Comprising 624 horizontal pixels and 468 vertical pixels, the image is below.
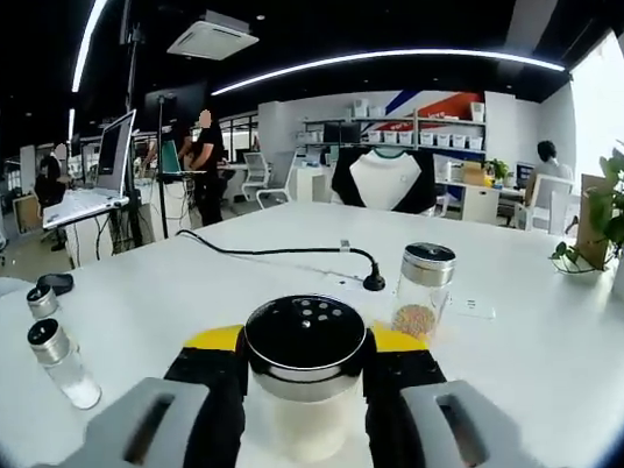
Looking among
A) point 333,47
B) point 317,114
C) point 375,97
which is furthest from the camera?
point 317,114

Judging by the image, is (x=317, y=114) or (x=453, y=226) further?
(x=317, y=114)

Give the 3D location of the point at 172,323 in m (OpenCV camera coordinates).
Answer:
(-0.185, 0.123, 0.276)

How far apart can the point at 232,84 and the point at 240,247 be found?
480.2 cm

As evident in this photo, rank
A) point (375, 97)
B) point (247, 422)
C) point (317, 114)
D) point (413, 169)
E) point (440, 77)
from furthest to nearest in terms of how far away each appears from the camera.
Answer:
1. point (317, 114)
2. point (375, 97)
3. point (440, 77)
4. point (413, 169)
5. point (247, 422)

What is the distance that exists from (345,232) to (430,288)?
1.557ft

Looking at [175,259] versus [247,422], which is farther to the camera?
[175,259]

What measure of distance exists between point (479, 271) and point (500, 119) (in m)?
4.705

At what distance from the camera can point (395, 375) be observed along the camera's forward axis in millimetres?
67

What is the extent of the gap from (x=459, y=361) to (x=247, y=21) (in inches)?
139.31

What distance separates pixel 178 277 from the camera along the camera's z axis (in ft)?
1.298

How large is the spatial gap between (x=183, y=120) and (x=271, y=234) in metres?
1.513

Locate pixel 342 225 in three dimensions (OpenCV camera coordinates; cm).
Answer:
(9.2, -2.6, 73.0)

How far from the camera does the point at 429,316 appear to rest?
210 mm

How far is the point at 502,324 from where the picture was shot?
253 mm

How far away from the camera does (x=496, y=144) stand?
3305 millimetres

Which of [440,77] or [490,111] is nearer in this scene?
[490,111]

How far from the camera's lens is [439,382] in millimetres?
59

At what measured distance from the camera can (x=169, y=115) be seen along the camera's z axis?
1.484 metres

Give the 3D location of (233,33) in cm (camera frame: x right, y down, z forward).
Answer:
(-90.8, -232.4, 203.0)

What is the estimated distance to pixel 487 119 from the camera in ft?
10.847

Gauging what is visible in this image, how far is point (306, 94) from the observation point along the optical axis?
5107mm

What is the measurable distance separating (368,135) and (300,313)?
5.234 m
